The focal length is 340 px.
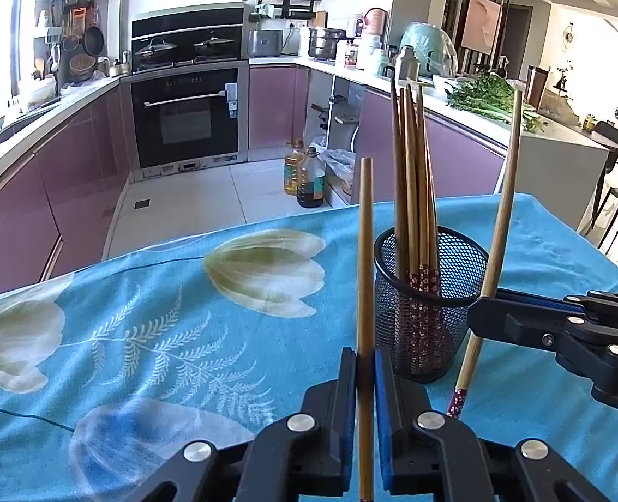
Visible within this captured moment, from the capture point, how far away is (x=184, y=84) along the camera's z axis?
1976 millimetres

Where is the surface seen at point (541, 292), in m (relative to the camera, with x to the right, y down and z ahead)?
(0.271, 0.046, 0.324)

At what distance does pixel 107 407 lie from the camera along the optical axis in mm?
210

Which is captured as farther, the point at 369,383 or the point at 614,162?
the point at 614,162

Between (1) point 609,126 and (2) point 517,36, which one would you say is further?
(2) point 517,36

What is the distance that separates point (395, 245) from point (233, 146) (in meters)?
2.346

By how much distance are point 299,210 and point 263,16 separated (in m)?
1.747

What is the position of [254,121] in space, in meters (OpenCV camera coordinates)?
(-0.420, -0.939, 2.310)

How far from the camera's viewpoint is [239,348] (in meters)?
0.270

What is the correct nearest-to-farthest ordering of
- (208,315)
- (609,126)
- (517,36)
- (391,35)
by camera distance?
(208,315) → (391,35) → (609,126) → (517,36)

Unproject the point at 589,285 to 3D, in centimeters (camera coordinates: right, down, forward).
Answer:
(37.2, 4.1, 33.1)

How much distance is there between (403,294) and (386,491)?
13.2 cm

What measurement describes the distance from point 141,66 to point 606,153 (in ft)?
8.782

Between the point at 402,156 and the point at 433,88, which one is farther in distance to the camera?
the point at 433,88

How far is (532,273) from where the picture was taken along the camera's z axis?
1.150 feet

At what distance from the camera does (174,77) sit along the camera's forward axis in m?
1.921

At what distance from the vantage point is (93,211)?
4.479 ft

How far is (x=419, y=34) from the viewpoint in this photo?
4.599 ft

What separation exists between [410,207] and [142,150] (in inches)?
94.06

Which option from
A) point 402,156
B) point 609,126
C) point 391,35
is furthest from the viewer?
point 609,126

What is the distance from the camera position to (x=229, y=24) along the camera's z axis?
2.104m

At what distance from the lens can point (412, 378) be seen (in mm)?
239

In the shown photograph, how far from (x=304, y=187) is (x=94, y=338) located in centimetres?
170.9
